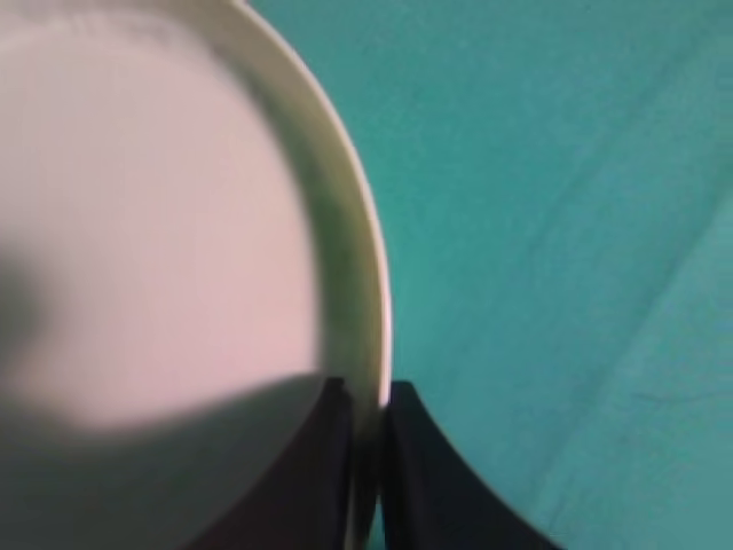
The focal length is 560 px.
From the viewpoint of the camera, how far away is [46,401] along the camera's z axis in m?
0.12

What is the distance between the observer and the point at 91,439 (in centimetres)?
11.9

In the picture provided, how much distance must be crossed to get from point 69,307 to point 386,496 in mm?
76

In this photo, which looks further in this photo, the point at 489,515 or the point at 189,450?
the point at 189,450

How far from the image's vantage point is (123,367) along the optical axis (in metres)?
0.12

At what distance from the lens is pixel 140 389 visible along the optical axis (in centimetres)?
12.0

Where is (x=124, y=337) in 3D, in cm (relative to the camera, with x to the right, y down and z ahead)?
(-5.2, 1.8, 12.0)

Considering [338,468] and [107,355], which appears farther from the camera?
[107,355]

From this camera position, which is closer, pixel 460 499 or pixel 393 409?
pixel 460 499

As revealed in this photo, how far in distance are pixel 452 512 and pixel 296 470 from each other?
2.3 cm

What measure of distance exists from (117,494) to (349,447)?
57mm

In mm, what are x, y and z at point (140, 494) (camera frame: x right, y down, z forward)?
(-48, 50, 119)

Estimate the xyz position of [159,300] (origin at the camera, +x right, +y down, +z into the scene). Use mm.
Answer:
(-45, 10, 121)

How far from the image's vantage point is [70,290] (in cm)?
12.0

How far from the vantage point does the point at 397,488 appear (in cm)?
8.5

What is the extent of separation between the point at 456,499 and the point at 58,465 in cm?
8.8

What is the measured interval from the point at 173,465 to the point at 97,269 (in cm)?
4.5

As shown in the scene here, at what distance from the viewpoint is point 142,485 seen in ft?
0.39

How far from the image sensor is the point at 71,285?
12.0 cm

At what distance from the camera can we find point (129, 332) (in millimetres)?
121
